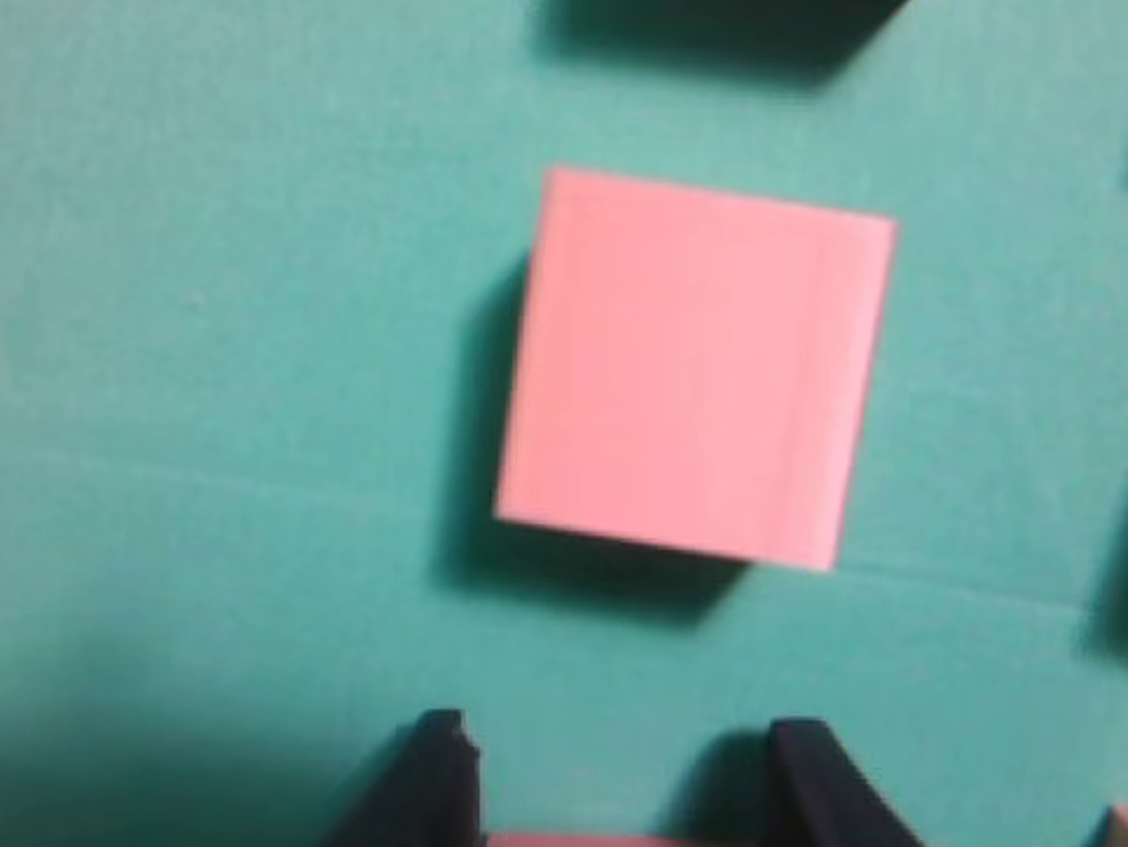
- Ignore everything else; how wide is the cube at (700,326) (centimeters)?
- 3.0 cm
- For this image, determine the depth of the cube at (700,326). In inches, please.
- 3.9 in
